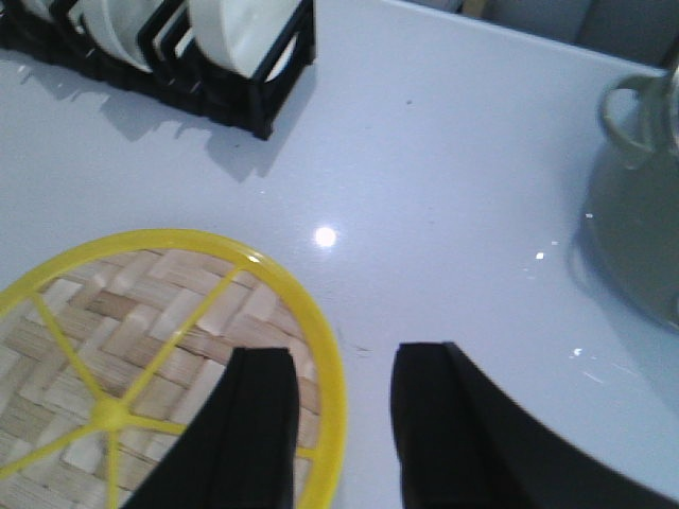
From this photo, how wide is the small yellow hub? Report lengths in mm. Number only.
17

